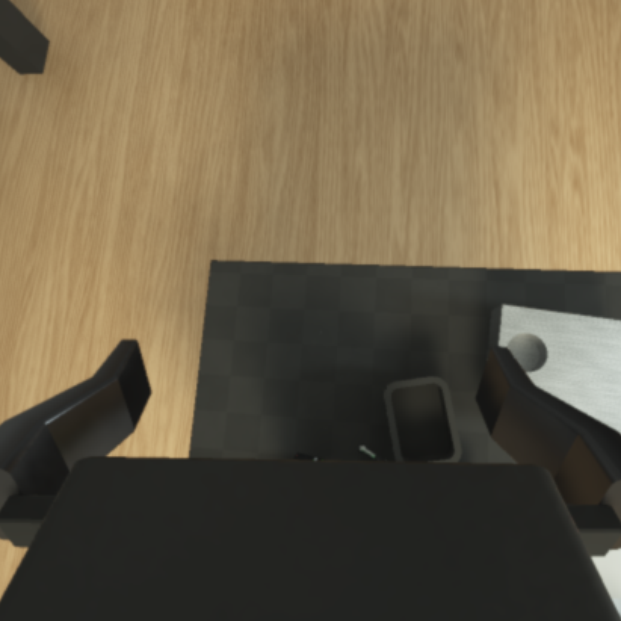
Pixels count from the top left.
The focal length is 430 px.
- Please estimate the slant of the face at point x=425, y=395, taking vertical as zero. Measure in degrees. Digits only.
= 90
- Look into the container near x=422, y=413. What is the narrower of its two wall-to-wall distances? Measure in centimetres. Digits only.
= 5
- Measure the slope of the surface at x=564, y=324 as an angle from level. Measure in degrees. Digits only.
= 0
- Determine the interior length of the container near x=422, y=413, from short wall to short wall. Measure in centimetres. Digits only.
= 7
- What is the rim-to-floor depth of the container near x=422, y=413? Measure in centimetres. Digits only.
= 3
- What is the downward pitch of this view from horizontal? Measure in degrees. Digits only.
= 78
